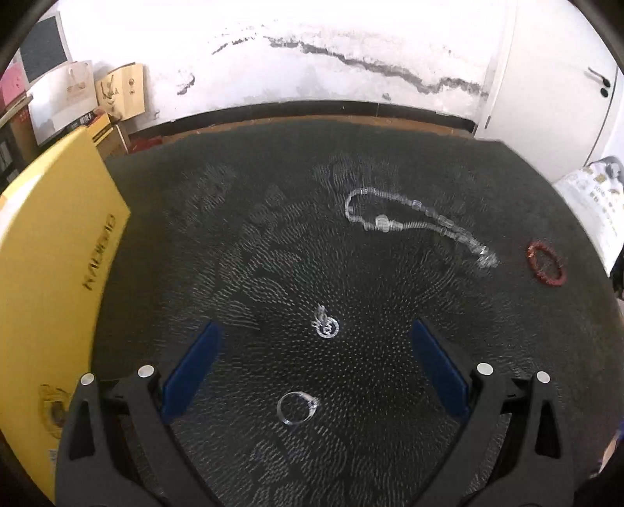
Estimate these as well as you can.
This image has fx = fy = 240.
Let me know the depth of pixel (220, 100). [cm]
Approximately 113.8 centimetres.
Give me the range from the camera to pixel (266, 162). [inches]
Approximately 9.3 inches.
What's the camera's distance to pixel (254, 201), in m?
Approximately 0.200 metres.
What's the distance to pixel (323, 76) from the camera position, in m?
Approximately 1.108 metres.
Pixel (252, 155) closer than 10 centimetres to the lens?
No.
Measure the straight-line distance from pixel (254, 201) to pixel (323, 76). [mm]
Approximately 1333 millimetres.
